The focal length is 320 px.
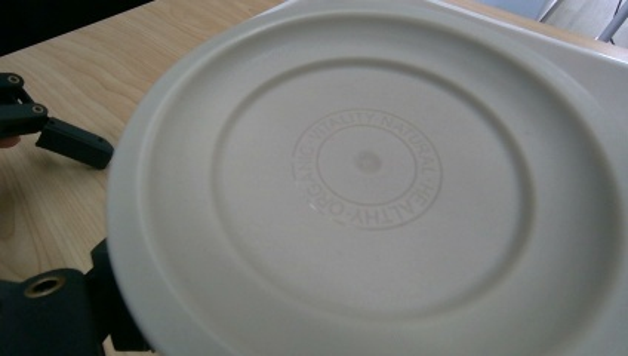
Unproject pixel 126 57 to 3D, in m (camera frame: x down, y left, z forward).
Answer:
(-0.120, 0.186, 0.319)

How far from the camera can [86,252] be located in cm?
19.0

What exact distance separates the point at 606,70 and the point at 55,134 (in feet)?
1.504

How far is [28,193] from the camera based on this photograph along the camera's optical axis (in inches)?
8.52

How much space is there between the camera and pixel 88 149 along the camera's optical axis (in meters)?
0.213

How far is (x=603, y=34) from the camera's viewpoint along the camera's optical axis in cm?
142.5

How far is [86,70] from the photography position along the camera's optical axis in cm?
30.5

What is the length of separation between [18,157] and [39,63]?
0.133m

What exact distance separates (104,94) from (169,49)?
0.082 m

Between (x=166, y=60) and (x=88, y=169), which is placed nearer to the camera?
(x=88, y=169)

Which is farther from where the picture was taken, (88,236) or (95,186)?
(95,186)

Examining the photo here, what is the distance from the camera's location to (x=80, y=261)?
0.613 feet

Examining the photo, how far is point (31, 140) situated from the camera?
0.815ft

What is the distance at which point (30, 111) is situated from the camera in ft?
0.633

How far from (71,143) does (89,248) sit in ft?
0.233

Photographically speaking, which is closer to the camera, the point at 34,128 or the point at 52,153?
the point at 34,128

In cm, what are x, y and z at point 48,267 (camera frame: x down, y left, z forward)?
(5.2, 15.3, 18.5)
